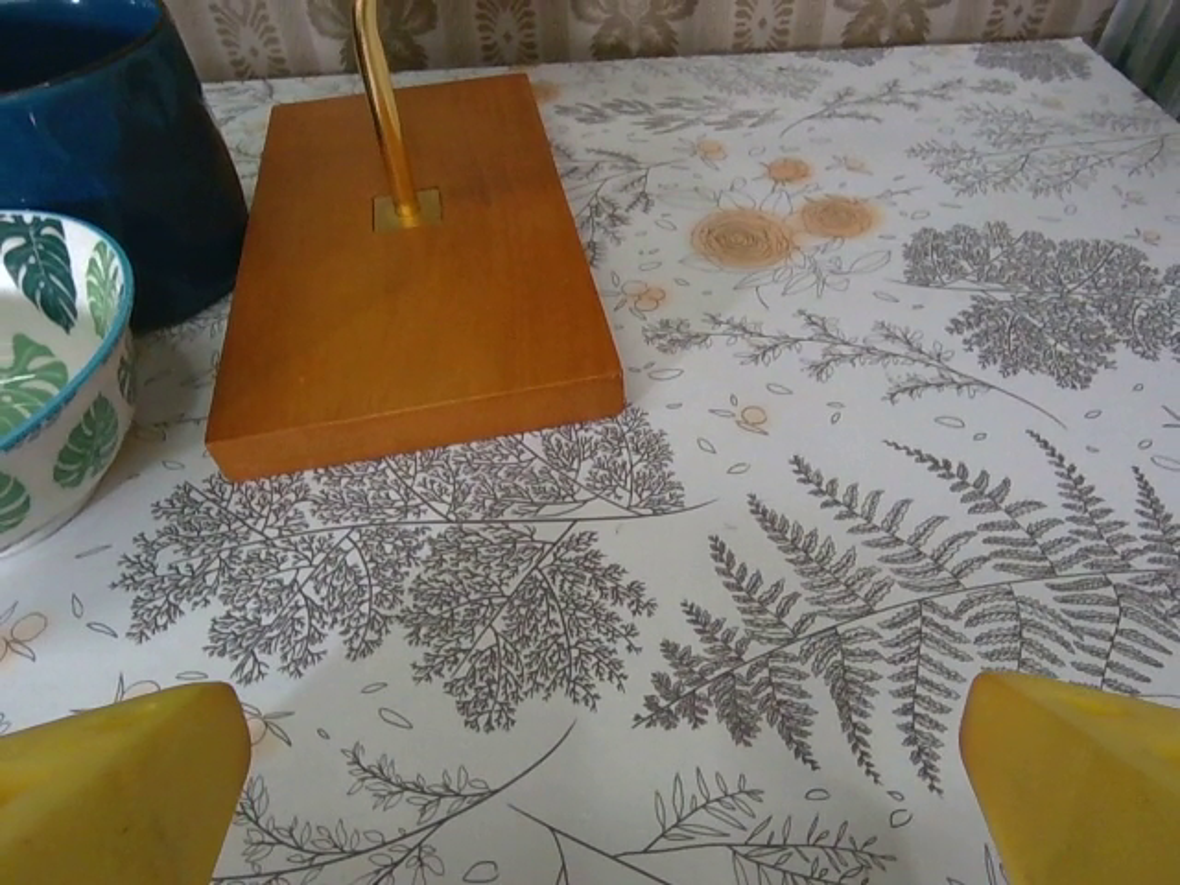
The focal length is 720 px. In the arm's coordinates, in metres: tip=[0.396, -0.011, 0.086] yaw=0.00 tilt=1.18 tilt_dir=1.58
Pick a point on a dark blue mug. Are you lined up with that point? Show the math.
Dark blue mug: pixel (102, 148)
Where the gripper would land, going straight down: (616, 852)
Error right in the picture ≈ -0.145 m
Error up in the picture ≈ 0.172 m
Picture right, in the arm's axes = (cos(yaw), sin(yaw)) = (cos(0.00), sin(0.00)) = (1.000, 0.000)
Picture up, in the arm's axes = (-sin(yaw), cos(yaw)) = (0.000, 1.000)
Move = error right * picture right + error up * picture up = -0.145 * (1.000, 0.000) + 0.172 * (0.000, 1.000) = (-0.145, 0.172) m
Target = tip + move = (0.396, -0.011) + (-0.145, 0.172) = (0.251, 0.161) m
Length of the move = sqrt((-0.145)^2 + 0.172^2) = 0.225 m
Lined up (within 0.02 m)? 0.225 >= 0.02, so no
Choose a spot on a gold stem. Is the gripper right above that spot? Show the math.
Gold stem: pixel (378, 102)
Where the gripper would land, going straight down: (616, 852)
Error right in the picture ≈ -0.070 m
Error up in the picture ≈ 0.207 m
Picture right, in the arm's axes = (cos(yaw), sin(yaw)) = (cos(0.00), sin(0.00)) = (1.000, 0.000)
Picture up, in the arm's axes = (-sin(yaw), cos(yaw)) = (0.000, 1.000)
Move = error right * picture right + error up * picture up = -0.070 * (1.000, 0.000) + 0.207 * (0.000, 1.000) = (-0.070, 0.207) m
Target = tip + move = (0.396, -0.011) + (-0.070, 0.207) = (0.326, 0.196) m
Length of the move = sqrt((-0.070)^2 + 0.207^2) = 0.219 m
Lined up (within 0.02 m)? 0.219 >= 0.02, so no
